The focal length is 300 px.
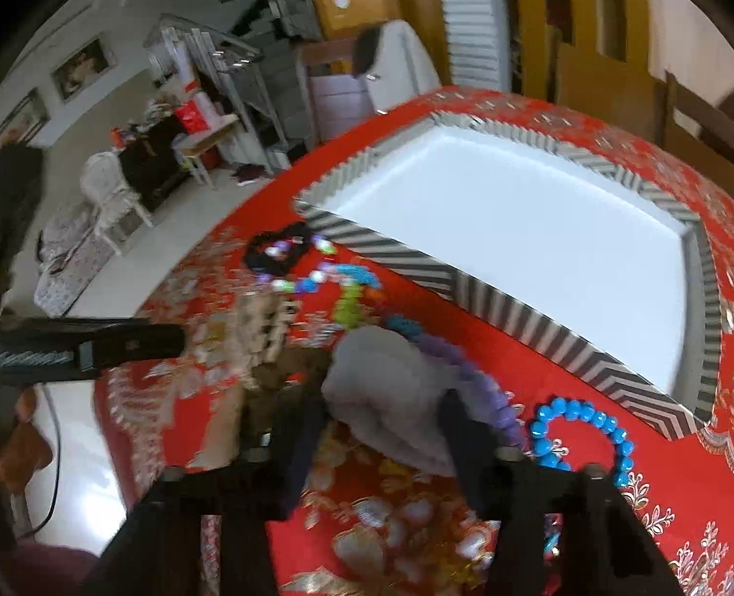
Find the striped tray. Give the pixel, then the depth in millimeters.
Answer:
(422,264), 174 millimeters

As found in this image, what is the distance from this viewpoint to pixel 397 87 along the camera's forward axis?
2.361ft

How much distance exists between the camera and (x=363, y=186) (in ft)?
0.917

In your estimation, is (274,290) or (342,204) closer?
(274,290)

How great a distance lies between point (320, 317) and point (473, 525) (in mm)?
160

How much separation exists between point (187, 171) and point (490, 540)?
3519 mm

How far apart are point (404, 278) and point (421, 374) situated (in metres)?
0.100

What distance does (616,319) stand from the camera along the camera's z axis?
0.150m

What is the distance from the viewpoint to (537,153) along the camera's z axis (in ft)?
0.850

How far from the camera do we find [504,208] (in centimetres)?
23.1

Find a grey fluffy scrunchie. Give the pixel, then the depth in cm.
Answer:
[388, 394], 11.3 cm

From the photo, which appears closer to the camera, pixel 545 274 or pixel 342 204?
pixel 545 274

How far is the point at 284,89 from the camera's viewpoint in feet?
6.984

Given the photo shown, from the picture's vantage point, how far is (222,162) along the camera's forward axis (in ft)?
8.655

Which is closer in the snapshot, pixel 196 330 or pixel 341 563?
pixel 341 563

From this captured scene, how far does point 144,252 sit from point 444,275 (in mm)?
2640

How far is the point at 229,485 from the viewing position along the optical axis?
0.203 ft

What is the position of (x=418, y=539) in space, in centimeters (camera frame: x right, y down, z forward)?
(2.5, 11.7, 11.0)

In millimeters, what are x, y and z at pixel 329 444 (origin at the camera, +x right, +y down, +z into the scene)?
(-21, 80, 150)
